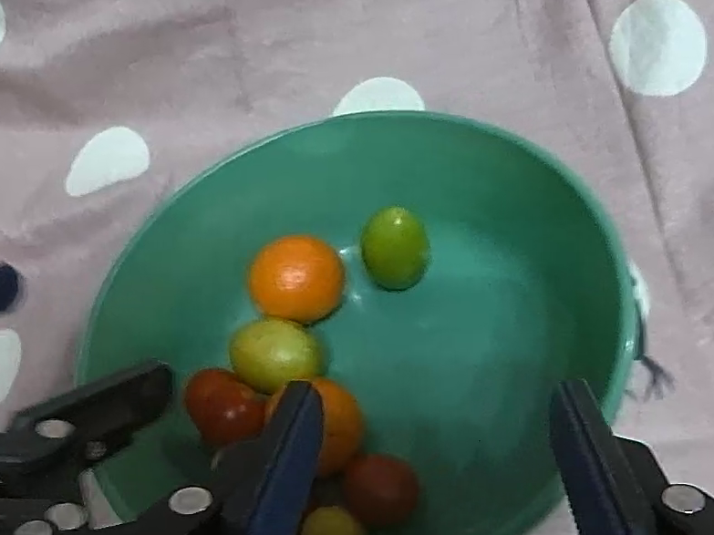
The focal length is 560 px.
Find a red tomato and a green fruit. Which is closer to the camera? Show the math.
Red tomato: at (380, 484), depth: about 19.0 cm
Green fruit: at (396, 241), depth: about 25.4 cm
Depths: 19.0 < 25.4
Answer: red tomato
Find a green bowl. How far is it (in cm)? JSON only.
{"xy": [451, 365], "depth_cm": 24.8}
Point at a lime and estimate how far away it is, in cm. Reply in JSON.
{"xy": [274, 353], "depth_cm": 22.7}
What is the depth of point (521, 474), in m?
0.206
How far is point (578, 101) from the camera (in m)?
0.349
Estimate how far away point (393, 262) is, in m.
0.259
